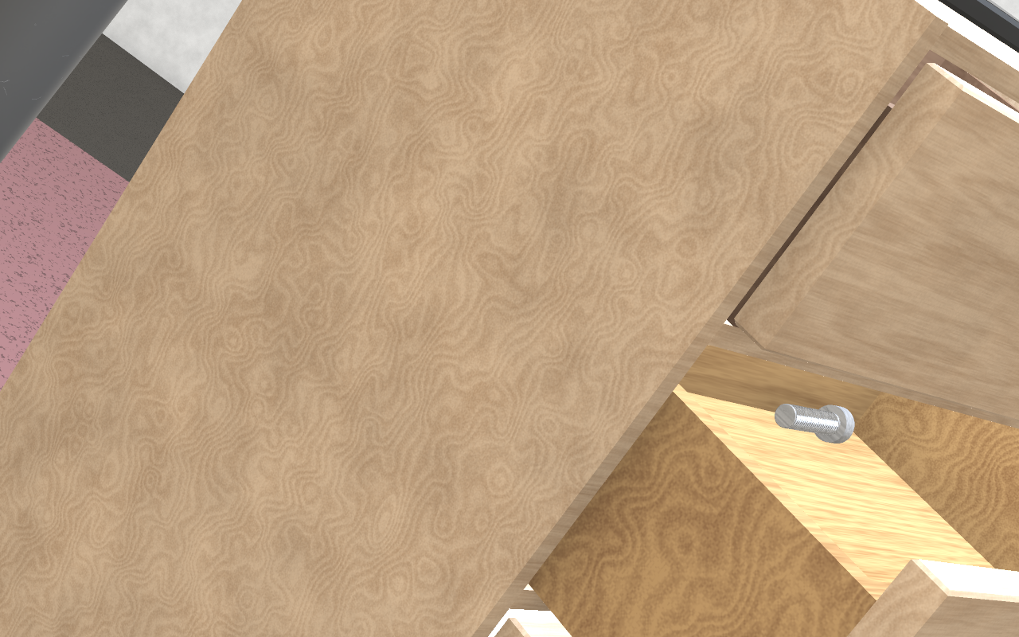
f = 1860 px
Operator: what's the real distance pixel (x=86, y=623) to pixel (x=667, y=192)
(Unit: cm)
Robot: 23.8
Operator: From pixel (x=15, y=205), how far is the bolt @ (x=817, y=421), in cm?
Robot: 64.2
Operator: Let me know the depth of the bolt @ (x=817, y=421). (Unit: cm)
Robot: 74.8
